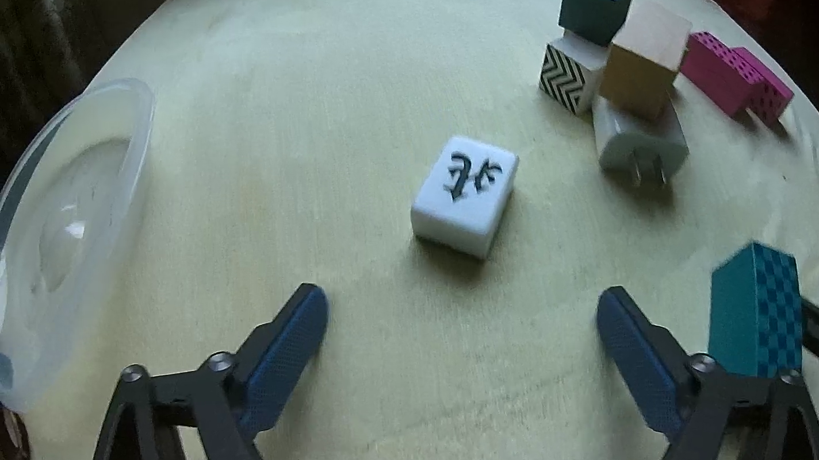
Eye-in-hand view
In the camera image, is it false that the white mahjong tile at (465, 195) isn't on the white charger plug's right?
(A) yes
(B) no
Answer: B
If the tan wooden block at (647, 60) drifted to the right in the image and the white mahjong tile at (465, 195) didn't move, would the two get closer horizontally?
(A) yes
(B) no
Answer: B
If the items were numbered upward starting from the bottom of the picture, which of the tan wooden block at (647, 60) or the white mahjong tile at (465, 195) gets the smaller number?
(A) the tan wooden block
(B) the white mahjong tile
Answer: B
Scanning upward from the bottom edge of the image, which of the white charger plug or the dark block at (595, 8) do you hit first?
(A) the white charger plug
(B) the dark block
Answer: A
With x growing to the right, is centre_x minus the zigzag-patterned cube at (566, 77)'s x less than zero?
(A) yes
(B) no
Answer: A
